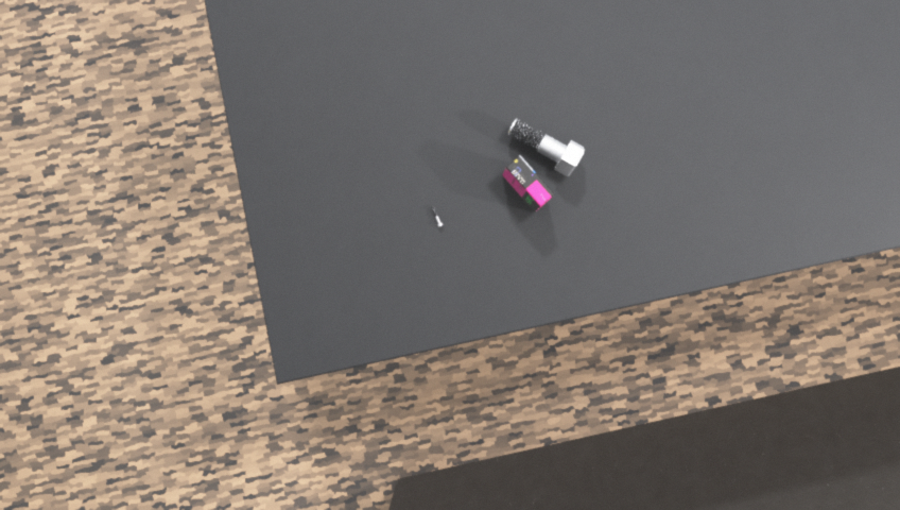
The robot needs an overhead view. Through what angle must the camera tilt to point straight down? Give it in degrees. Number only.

5

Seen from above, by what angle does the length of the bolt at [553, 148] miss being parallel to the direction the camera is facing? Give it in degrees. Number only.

60

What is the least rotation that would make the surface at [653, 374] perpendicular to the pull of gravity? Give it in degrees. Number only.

0

